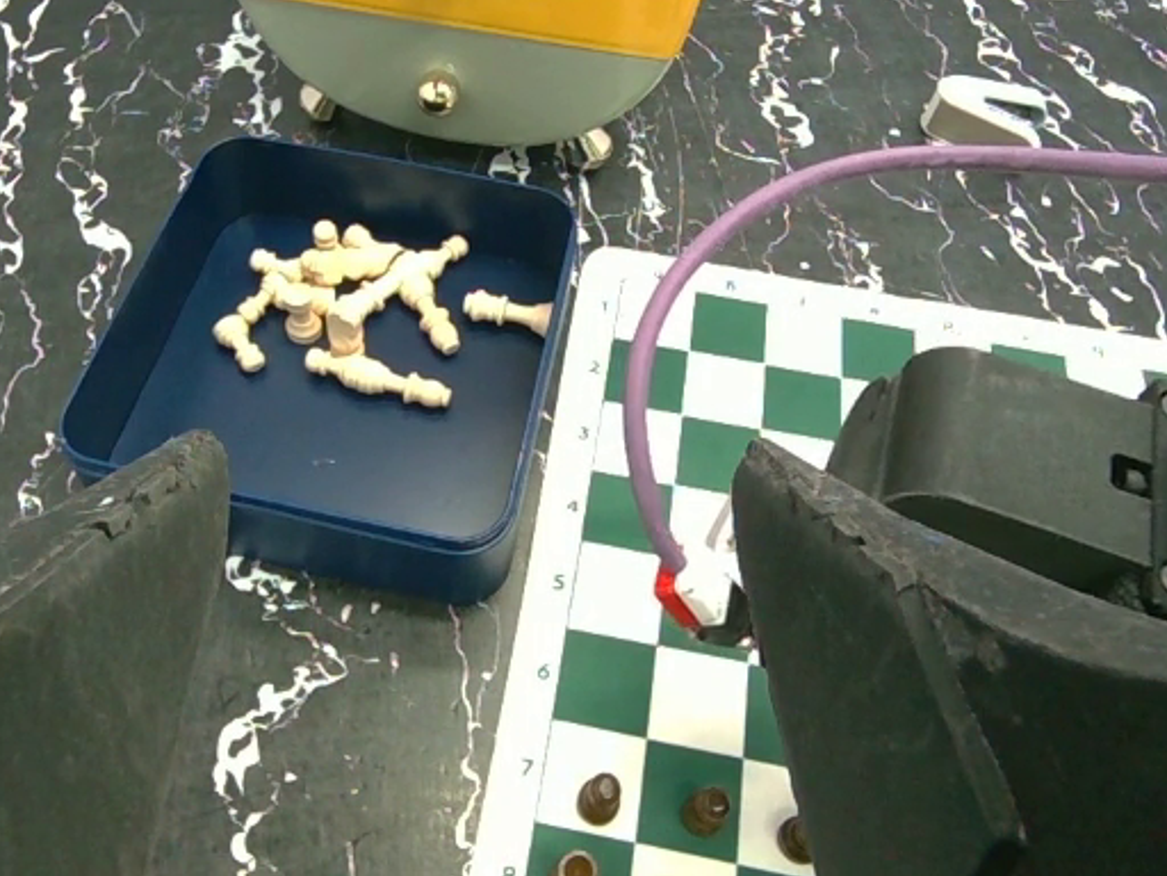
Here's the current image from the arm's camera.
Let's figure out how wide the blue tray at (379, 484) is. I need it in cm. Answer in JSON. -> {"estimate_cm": 19.2}
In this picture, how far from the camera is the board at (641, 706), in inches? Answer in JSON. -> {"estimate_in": 15.0}
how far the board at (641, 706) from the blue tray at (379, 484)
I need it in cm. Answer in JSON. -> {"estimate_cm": 14.2}
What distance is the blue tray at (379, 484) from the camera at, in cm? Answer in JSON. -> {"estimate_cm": 43.2}
